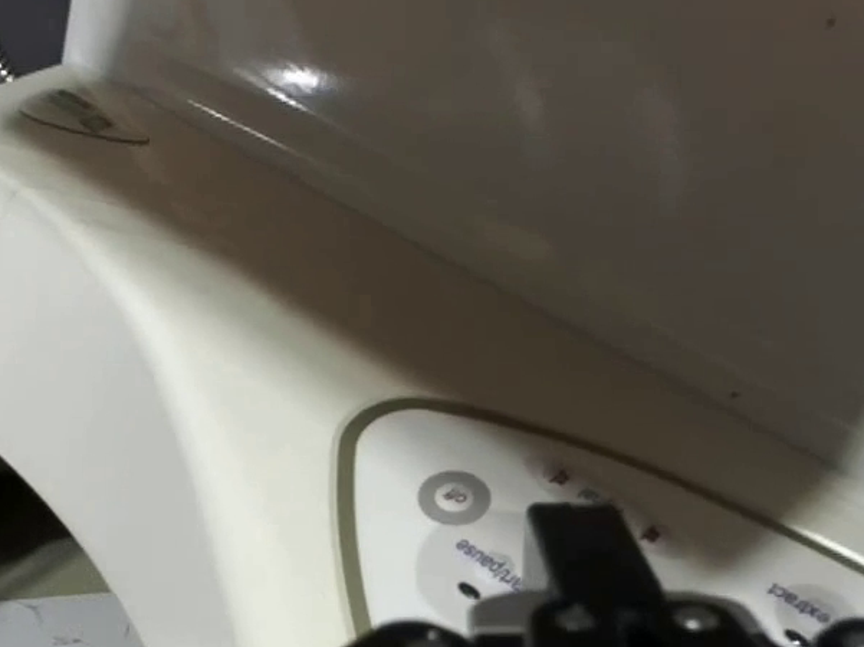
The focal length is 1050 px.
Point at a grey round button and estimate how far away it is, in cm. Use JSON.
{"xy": [456, 496], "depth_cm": 27.1}
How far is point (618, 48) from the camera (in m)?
0.305
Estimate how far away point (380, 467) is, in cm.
27.9
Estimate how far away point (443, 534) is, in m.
0.263
